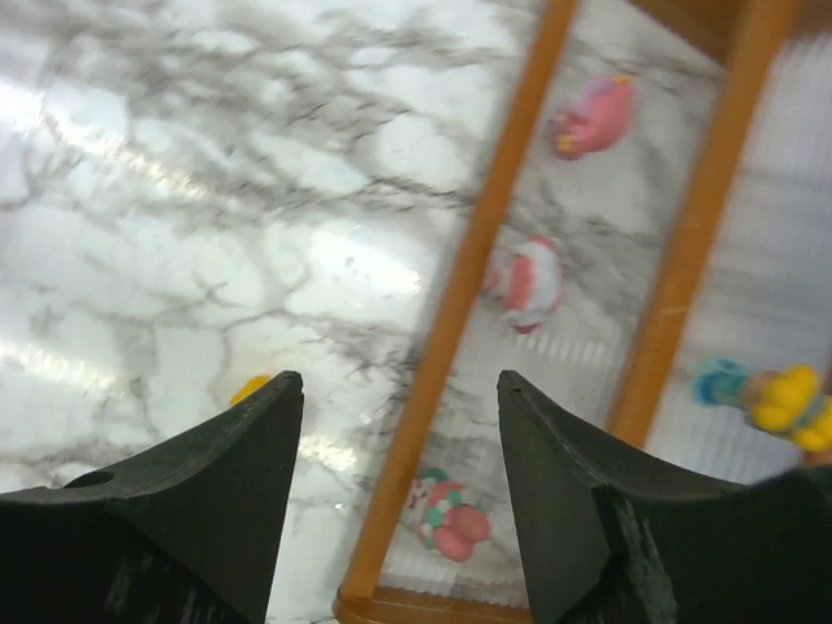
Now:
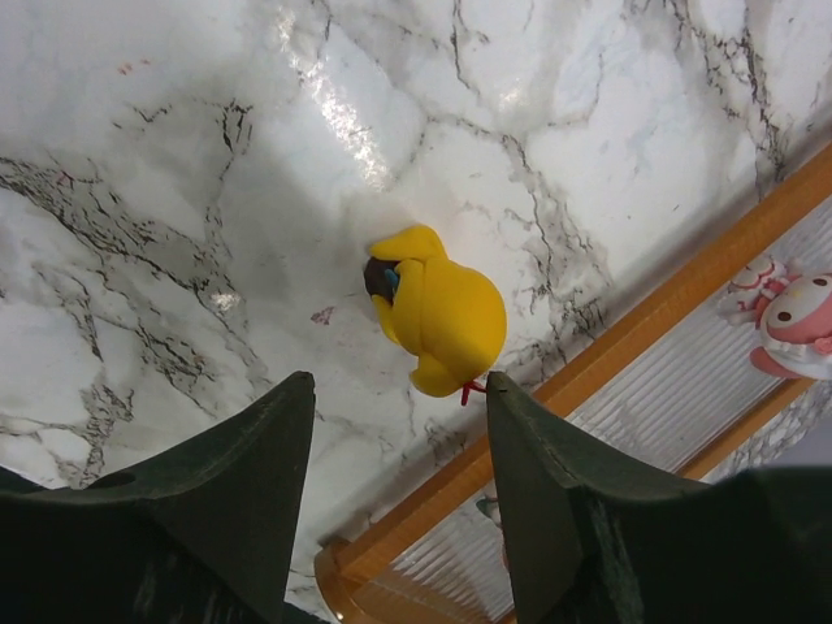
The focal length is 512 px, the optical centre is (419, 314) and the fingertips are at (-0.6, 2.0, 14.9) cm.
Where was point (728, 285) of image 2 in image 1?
[481, 291]
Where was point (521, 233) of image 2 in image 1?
[320, 346]
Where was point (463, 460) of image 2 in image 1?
[380, 492]
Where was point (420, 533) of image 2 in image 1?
[384, 552]
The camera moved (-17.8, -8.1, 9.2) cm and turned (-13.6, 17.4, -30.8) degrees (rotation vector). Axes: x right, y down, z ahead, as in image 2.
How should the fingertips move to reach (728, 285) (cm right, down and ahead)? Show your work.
Match in image 1: (481, 291)
Lens distortion: small
Corrected for the turn = (481, 291) rotated by (13.6, -17.4, 30.8) degrees = (367, 165)
Disparity in x = 367 − 728 = -361 px
Pixels from centre = 367 − 419 = -52 px
Depth = (focal length × move right − pixels from centre × move ahead) / disparity = (512 × (-17.8) − (-52) × 9.2) / (-361) = (-9113.6 − (-478.4)) / (-361) = -8635.2 / (-361) = 23.9 cm
Right of the camera ≈ 14.6 cm
Down from the camera ≈ -1.4 cm
Offset = (right, down, depth) − fingertips = (14.6, -1.4, 23.9) − (-0.6, 2.0, 14.9) = (15.2, -3.4, 9.0) cm
Between the fingers? no
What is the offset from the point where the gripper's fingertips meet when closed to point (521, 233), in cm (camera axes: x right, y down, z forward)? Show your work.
Match in image 1: (320, 346)
Lens distortion: small
Corrected for the turn = (320, 346) rotated by (13.6, -17.4, 30.8) degrees = (177, 116)
Disparity in x = 177 − 521 = -344 px
Pixels from centre = 177 − 419 = -242 px
Depth = (focal length × move right − pixels from centre × move ahead) / disparity = (512 × (-17.8) − (-242) × 9.2) / (-344) = (-9113.6 − (-2226.4)) / (-344) = -6887.2 / (-344) = 20.0 cm
Right of the camera = (x − centre x) × depth / focal length = (521 − 419) × 20.0 / 512 = 4.0 cm
Down from the camera = (y − centre y) × depth / focal length = (233 − 314) × 20.0 / 512 = -3.2 cm
Offset = (right, down, depth) − fingertips = (4.0, -3.2, 20.0) − (-0.6, 2.0, 14.9) = (4.6, -5.2, 5.1) cm
Between the fingers? no
